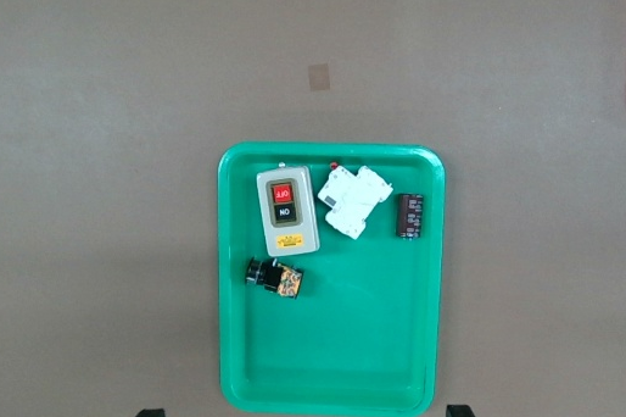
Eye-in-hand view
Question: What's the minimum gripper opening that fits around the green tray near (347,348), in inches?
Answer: About 10.3 in

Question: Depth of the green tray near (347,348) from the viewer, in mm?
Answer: About 601 mm

